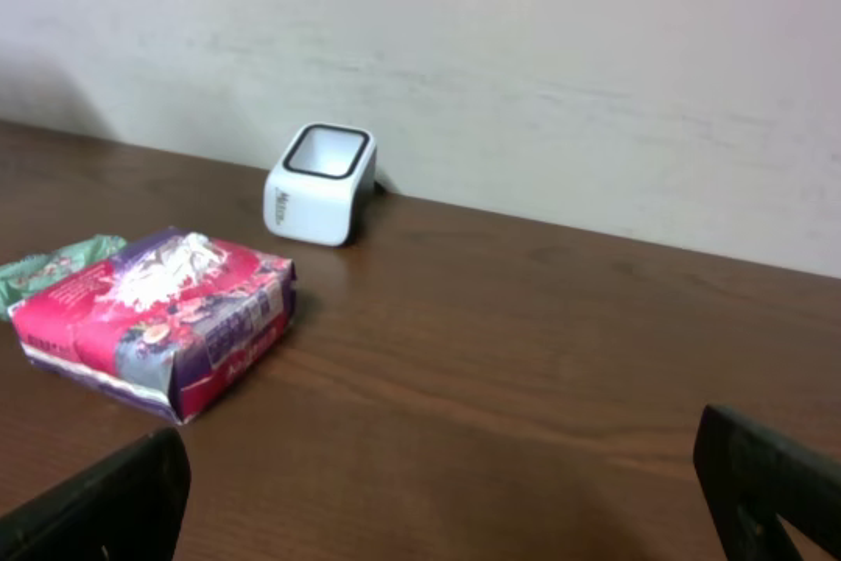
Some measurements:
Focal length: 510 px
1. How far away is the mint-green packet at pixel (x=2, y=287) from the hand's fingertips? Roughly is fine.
15 inches
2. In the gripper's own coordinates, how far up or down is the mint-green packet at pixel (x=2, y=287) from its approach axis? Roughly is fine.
down 3 inches
